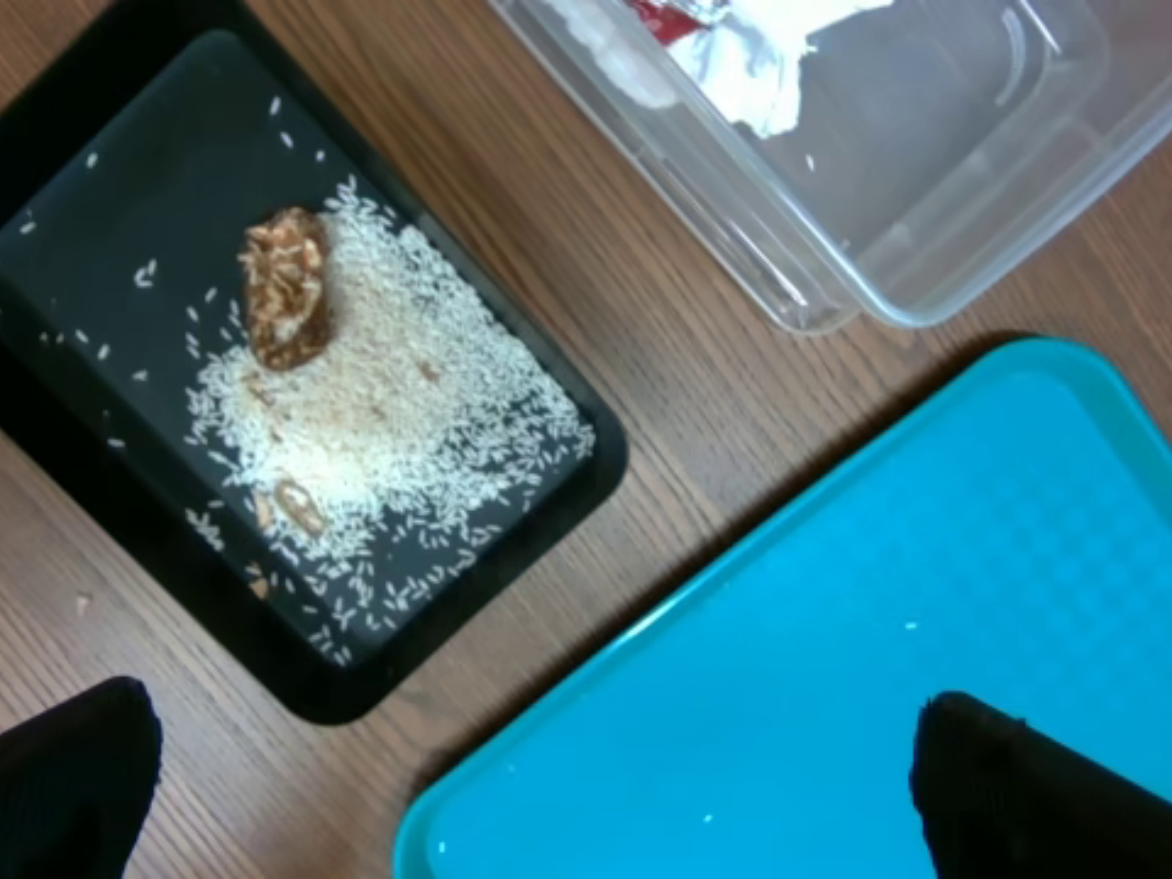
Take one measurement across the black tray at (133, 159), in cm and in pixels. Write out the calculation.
Physical span ≈ 29.1 cm
Opposite edges: (12, 106), (485, 600)
Span in pixels = sqrt((485 - 12)^2 + (600 - 106)^2) = 684 px
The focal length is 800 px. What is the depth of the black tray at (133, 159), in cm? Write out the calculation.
Distance = focal length * physical span / span in pixels = 800 * 29.1 / 684 = 34.0 cm
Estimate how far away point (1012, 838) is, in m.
0.078
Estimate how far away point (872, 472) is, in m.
0.371
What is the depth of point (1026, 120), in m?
0.351
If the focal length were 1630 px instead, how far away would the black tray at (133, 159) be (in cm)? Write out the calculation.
Distance = focal length * physical span / span in pixels = 1630 * 29.1 / 684 = 69.3 cm
